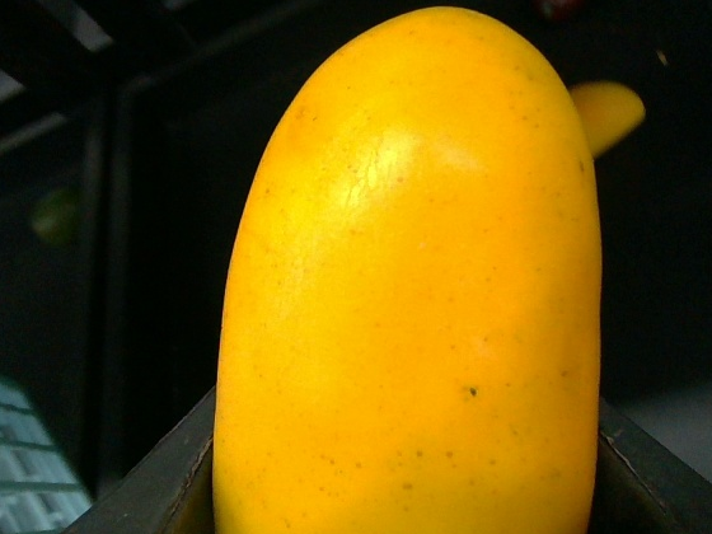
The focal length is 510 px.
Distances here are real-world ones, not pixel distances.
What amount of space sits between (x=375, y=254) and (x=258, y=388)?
23 mm

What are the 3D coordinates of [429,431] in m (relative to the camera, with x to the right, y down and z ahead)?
(0.009, 0.020, 0.060)

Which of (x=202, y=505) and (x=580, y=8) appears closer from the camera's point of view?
(x=202, y=505)

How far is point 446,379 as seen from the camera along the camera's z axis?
6.0cm

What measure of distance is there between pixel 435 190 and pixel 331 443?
0.033 metres

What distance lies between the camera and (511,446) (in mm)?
61

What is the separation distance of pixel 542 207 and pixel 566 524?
4.1cm

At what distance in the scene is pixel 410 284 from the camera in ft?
0.200

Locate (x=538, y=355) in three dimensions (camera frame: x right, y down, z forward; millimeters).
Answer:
(22, 11, 62)

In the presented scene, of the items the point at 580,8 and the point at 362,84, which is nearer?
the point at 362,84

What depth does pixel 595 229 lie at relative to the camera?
0.230ft

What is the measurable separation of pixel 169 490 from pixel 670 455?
0.069 meters

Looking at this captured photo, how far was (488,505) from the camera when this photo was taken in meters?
0.060

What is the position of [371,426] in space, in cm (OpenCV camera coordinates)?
(0.2, 1.9, 6.0)

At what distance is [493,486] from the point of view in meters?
0.060

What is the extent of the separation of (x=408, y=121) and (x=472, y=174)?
0.010 m

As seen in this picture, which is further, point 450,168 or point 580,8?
point 580,8

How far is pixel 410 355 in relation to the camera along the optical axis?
0.061 metres

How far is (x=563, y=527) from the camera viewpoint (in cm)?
6.4

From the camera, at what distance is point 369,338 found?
0.061 meters
